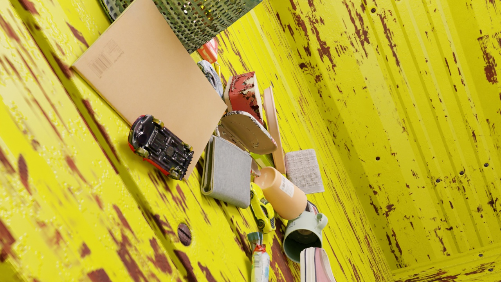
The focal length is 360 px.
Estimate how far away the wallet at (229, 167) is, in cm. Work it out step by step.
Opposite edges: (225, 139), (225, 202)
Real size ≈ 10.6 cm
Size in pixels = 202 - 139 = 63 px
Depth = focal length × real size / size in pixels = 360 × 10.6 / 63 = 60.6 cm
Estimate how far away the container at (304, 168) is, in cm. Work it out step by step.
Opposite edges: (298, 150), (308, 194)
Real size ≈ 11.8 cm
Size in pixels = √((308 - 298)² + (194 - 150)²) = 45 px
Depth = focal length × real size / size in pixels = 360 × 11.8 / 45 = 94.4 cm
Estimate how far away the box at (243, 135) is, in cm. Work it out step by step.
Opposite edges: (221, 119), (276, 150)
Real size ≈ 12.4 cm
Size in pixels = √((276 - 221)² + (150 - 119)²) = 63 px
Depth = focal length × real size / size in pixels = 360 × 12.4 / 63 = 70.9 cm
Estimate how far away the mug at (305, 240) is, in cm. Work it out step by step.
Opposite edges: (299, 215), (299, 263)
Real size ≈ 10.6 cm
Size in pixels = 263 - 215 = 48 px
Depth = focal length × real size / size in pixels = 360 × 10.6 / 48 = 79.5 cm
